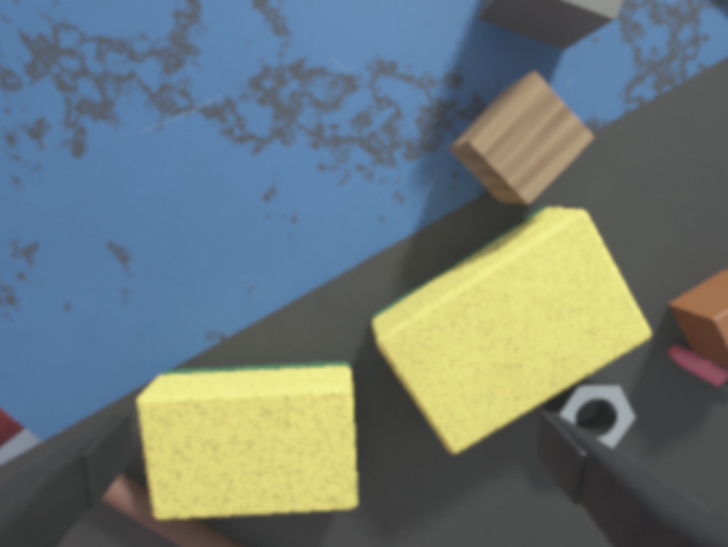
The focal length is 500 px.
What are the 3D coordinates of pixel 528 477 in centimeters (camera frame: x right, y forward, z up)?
(8.5, 25.5, -10.6)

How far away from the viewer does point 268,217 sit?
0.227 meters

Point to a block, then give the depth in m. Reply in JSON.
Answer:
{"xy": [521, 142], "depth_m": 0.193}

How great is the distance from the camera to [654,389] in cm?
25.0

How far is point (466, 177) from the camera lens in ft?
0.753

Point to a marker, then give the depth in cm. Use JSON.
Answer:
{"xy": [195, 539], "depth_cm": 23.6}

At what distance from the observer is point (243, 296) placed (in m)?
0.233

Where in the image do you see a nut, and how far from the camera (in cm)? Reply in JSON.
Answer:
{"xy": [607, 411], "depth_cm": 24.2}

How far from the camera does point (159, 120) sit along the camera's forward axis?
8.58 inches

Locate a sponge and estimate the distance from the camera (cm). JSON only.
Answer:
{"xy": [250, 440], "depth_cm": 20.8}

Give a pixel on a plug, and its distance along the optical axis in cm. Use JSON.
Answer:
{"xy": [702, 367], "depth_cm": 24.1}

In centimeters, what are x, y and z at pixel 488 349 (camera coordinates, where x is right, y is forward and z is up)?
(5.0, 20.2, -3.1)

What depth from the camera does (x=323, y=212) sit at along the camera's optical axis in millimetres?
228

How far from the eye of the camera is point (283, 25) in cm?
21.5

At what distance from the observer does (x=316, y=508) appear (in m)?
0.215
